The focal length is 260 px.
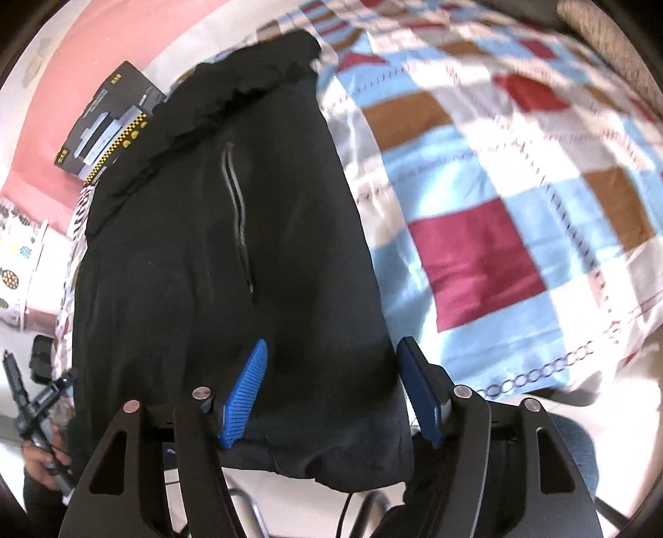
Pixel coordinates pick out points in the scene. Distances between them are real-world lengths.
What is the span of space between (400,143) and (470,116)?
0.073 meters

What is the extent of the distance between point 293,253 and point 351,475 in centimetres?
12.0

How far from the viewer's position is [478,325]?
0.379ft

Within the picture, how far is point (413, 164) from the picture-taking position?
0.163m

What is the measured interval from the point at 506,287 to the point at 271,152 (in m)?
0.189

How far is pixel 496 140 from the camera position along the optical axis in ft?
0.479

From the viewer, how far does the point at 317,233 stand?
13.5cm

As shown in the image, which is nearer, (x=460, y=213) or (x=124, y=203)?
(x=460, y=213)

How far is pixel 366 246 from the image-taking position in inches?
5.29

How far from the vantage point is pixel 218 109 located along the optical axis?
23.8 centimetres

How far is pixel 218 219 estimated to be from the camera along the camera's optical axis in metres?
0.183

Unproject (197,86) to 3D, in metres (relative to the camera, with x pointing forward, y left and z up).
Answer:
(0.241, 0.183, 0.264)

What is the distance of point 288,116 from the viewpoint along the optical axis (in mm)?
191

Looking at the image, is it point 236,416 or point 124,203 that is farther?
point 124,203

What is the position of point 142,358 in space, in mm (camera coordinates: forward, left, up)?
(146, 139, -59)

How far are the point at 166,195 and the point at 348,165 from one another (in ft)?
0.617

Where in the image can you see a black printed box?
(108, 124)

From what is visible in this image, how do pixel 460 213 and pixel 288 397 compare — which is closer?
pixel 288 397
